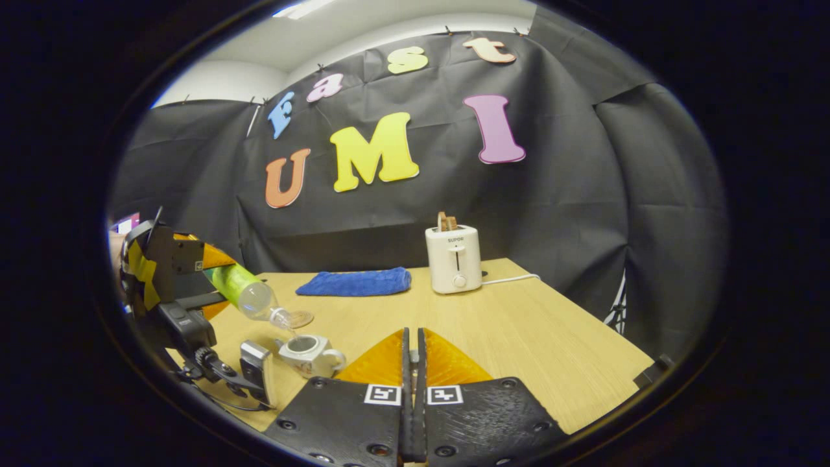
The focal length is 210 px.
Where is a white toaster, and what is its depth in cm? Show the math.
Location: (454, 251)
Edge pixels: (428, 261), (479, 256)
Span in pixels = sqrt((479 - 428)^2 + (261 - 256)^2) = 51 px
Physical span: about 12.0 cm
Depth = focal length * physical span / span in pixels = 210 * 12.0 / 51 = 49.4 cm
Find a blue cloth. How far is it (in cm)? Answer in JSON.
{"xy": [373, 283], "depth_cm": 57.3}
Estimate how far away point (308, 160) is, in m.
0.80
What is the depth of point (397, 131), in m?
0.69
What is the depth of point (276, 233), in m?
0.84
